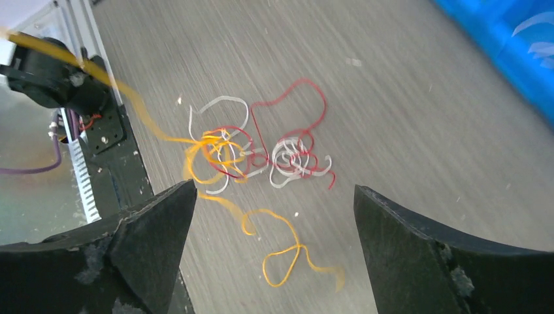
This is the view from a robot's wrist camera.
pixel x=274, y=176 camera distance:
0.41 m.
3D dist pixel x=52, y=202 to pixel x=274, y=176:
0.40 m.
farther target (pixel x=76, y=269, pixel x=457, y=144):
Pixel x=457, y=144.
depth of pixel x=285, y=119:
0.43 m.
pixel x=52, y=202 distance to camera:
0.49 m.
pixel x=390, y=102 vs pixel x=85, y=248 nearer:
Pixel x=85, y=248.
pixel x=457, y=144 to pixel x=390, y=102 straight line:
0.10 m.
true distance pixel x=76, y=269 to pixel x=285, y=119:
0.38 m.
